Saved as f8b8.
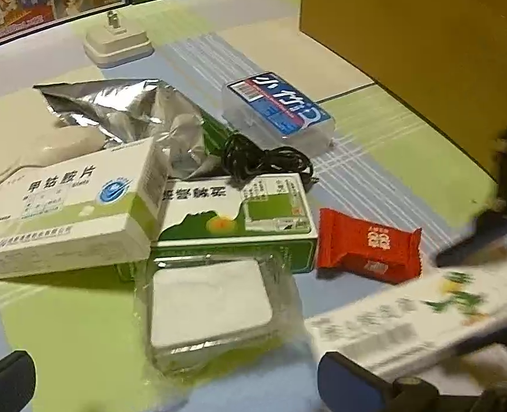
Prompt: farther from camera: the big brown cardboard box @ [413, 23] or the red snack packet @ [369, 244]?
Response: The big brown cardboard box.

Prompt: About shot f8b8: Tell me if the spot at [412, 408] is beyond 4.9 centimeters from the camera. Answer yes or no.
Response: Yes.

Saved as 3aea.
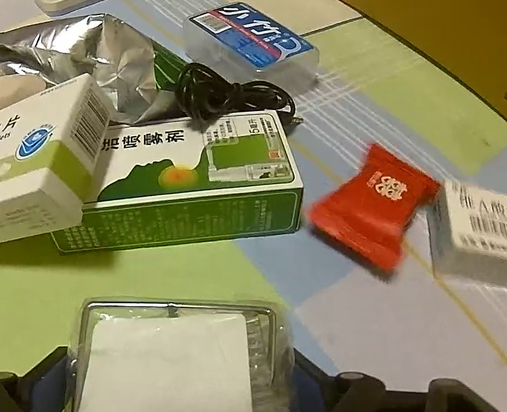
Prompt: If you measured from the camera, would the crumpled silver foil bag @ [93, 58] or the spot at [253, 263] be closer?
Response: The spot at [253, 263].

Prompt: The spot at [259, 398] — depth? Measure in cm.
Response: 12.3 centimeters.

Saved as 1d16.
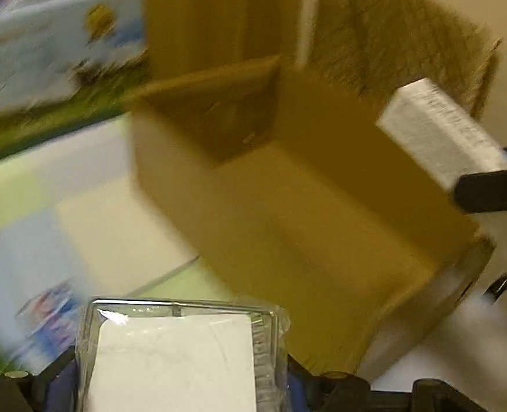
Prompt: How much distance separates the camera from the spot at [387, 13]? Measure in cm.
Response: 80.3 centimeters.

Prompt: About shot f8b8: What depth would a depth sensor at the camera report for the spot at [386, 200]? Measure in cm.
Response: 31.0 centimeters.

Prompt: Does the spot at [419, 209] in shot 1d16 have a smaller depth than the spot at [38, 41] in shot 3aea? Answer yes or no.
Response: No.

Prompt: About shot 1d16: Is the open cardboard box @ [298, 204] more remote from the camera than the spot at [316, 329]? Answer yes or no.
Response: Yes.

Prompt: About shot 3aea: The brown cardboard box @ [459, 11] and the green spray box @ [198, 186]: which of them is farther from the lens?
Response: The brown cardboard box.

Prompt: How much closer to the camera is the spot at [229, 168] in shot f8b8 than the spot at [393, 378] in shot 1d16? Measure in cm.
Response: 7.5 centimeters.

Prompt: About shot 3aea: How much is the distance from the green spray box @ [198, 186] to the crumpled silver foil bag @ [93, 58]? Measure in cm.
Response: 11.5 centimeters.

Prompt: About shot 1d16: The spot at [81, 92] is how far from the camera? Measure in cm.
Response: 57.7 centimeters.

